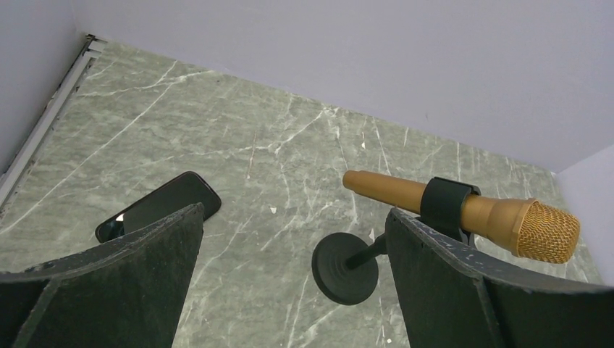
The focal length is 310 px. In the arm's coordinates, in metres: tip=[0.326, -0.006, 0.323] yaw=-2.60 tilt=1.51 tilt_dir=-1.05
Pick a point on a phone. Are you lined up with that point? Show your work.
Phone: at (186, 191)
Going straight down, the gripper lands at: (212, 324)
Error right in the image ≈ -0.068 m
Error up in the image ≈ 0.166 m
Image right, in the arm's axes = (cos(yaw), sin(yaw)) = (cos(-2.60), sin(-2.60)) = (-0.857, -0.516)
Image up, in the arm's axes = (-sin(yaw), cos(yaw)) = (0.516, -0.857)
Move = error right * image right + error up * image up = -0.068 * (-0.857, -0.516) + 0.166 * (0.516, -0.857) = (0.144, -0.107) m
New position = tip + move = (0.326, -0.006) + (0.144, -0.107) = (0.470, -0.113) m
Distance to move = sqrt(0.144^2 + (-0.107)^2) = 0.179 m
Lined up (within 0.02 m)? 0.179 >= 0.02, so no
